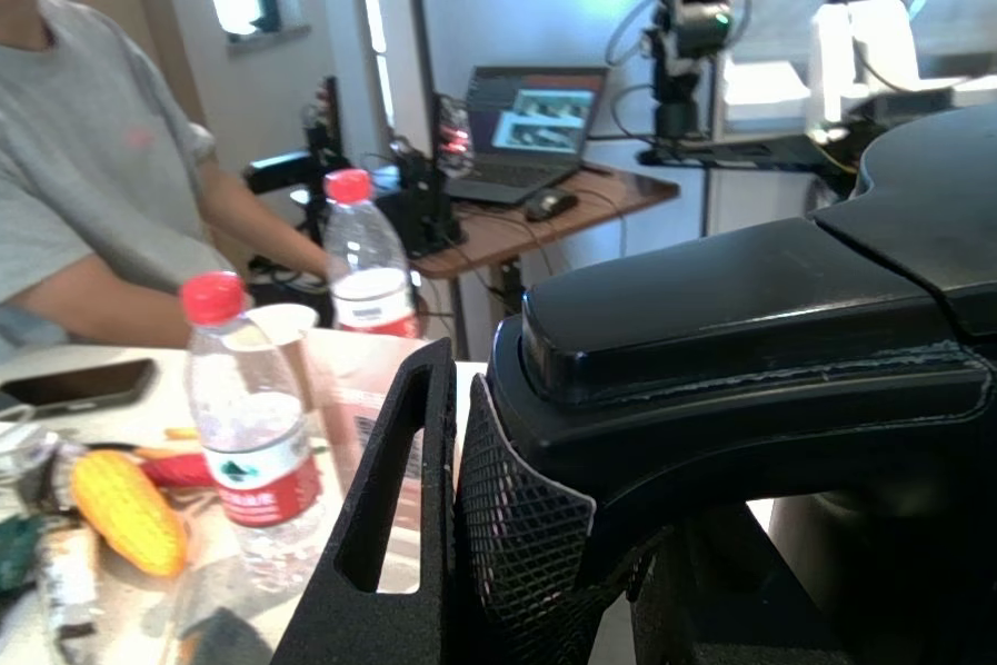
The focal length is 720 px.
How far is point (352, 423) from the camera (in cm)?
46.5
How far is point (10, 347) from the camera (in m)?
0.836
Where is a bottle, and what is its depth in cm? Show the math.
Pixel: (242, 390)
Endpoints: (202, 444), (304, 414)
Apparent size = √((304 − 202)² + (444 − 414)²) = 106 px
Real size ≈ 5.9 cm
Distance = focal length × real size ÷ apparent size = 720 × 5.9 ÷ 106 = 40.1 cm
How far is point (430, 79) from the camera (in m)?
1.690
